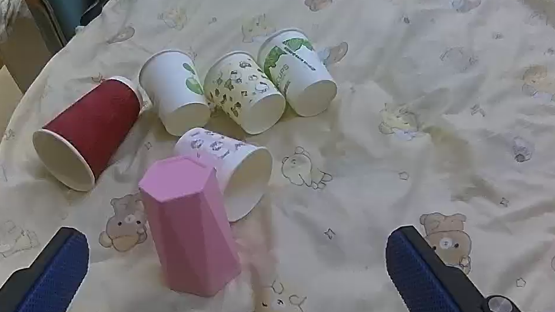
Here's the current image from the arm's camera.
What depth would a depth sensor at the camera report for the patterned cup near x=230, y=163 in cm? Round it.
Answer: about 29 cm
Would the pink cup near x=189, y=228 make it through a 7.4 cm-wide passage? True or false?
Answer: true
How much distance separates the camera from the pink cup near x=189, y=228 in cm? Round it.
Answer: about 23 cm
